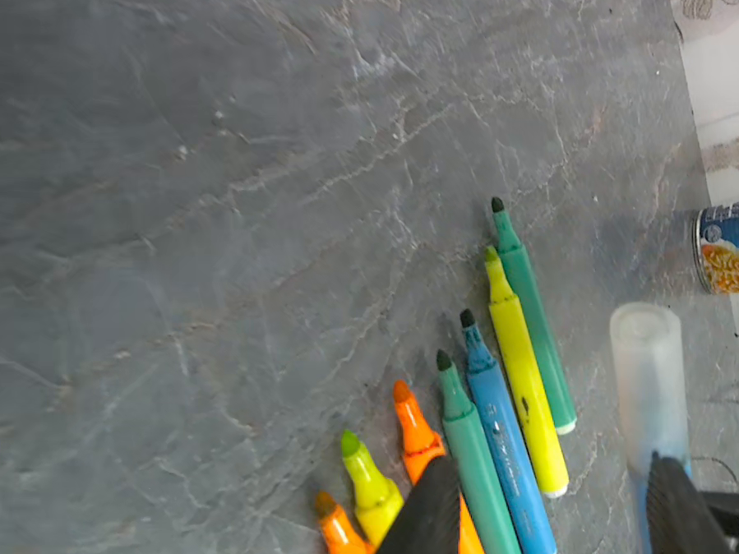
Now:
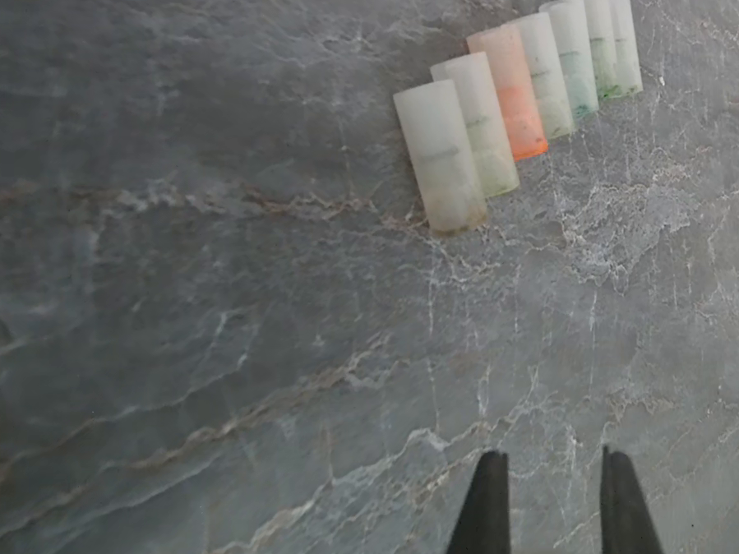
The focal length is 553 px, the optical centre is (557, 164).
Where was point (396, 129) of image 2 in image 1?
out of view
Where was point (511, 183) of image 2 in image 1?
out of view
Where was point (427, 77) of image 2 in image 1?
out of view
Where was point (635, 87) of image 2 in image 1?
out of view
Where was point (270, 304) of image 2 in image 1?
out of view
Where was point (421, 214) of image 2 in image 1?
out of view
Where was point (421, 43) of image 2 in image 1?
out of view
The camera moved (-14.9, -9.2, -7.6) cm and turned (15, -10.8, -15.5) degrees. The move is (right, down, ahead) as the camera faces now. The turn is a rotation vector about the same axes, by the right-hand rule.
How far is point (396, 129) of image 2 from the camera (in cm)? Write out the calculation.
Match in image 1: out of view, so can't triangulate
Depth ≈ 14.0 cm
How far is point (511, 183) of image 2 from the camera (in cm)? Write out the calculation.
Match in image 1: out of view, so can't triangulate
Depth ≈ 15.0 cm
